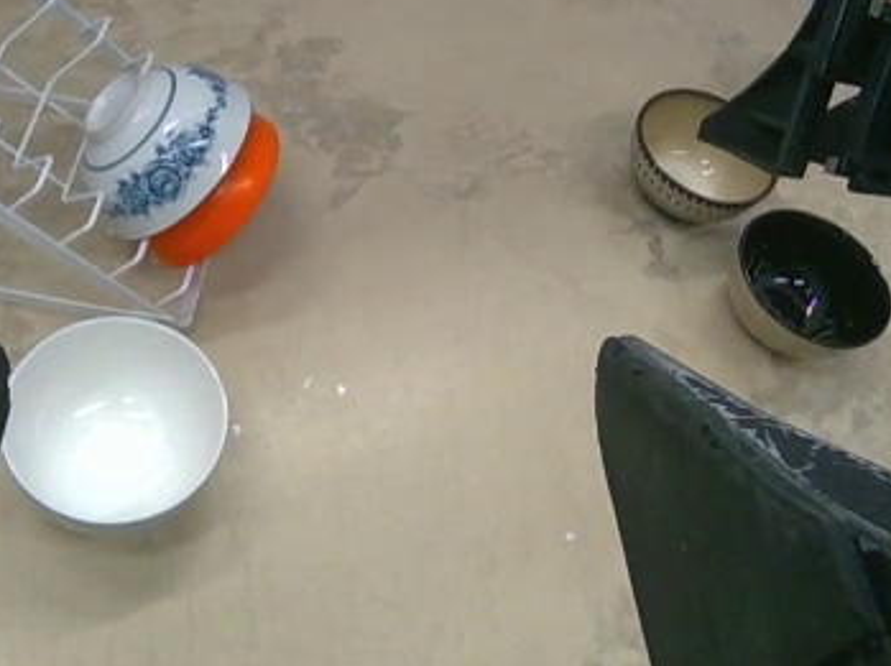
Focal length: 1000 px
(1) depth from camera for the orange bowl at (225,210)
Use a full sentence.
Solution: The orange bowl at (225,210) has a depth from the camera of 579 mm.
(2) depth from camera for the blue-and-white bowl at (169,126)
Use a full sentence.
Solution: The blue-and-white bowl at (169,126) has a depth from the camera of 561 mm.
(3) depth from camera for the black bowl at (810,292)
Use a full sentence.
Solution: The black bowl at (810,292) has a depth from the camera of 721 mm.
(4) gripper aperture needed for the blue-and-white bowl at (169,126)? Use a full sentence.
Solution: The width across the blue-and-white bowl at (169,126) works out to 96 mm.
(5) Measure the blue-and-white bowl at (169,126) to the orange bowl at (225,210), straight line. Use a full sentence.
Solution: The estimated distance from the orange bowl at (225,210) to the blue-and-white bowl at (169,126) is 59 mm.
